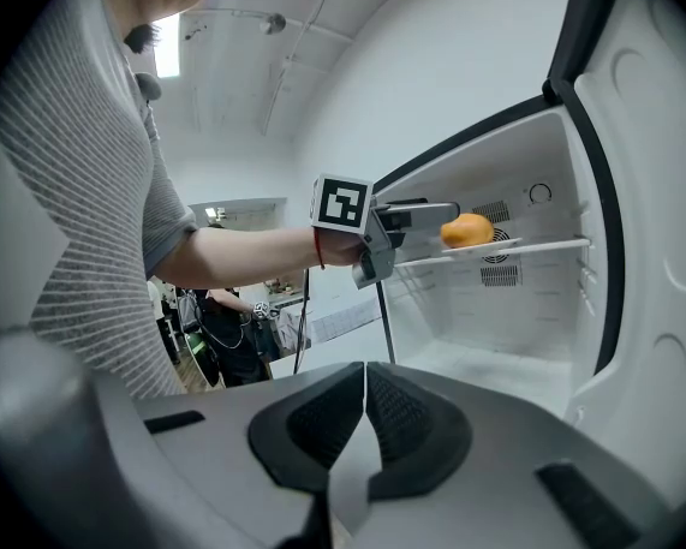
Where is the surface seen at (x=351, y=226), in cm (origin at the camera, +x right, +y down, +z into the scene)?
(1.0, -5.8, 21.6)

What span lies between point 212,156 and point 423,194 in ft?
8.897

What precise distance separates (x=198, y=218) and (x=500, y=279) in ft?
15.036

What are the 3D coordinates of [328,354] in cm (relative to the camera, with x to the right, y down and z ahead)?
(-6.2, 32.5, 70.5)

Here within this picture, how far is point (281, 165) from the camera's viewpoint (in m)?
2.291

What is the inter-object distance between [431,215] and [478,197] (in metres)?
0.264

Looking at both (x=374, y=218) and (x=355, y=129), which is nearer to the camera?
(x=374, y=218)

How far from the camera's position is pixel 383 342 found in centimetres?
68.5

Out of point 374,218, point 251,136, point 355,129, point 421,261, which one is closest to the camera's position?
point 374,218

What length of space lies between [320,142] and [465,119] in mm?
1546

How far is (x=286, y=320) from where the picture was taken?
1720mm

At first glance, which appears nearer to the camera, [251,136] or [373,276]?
[373,276]

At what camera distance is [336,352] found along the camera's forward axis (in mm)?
709

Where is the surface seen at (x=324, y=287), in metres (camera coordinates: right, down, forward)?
(-0.226, 0.164, 2.271)

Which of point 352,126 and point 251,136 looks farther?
point 251,136

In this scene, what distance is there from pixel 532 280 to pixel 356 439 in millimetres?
498

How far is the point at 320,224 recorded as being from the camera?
217 mm

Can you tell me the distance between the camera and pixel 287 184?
7.629ft

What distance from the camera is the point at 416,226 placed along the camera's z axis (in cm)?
22.8

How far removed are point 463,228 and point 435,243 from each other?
0.228 meters

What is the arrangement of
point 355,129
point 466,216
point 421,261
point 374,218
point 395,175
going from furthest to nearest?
point 355,129 → point 421,261 → point 395,175 → point 466,216 → point 374,218

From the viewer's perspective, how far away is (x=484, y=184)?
306 millimetres

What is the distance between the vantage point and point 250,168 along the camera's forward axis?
209.4 cm
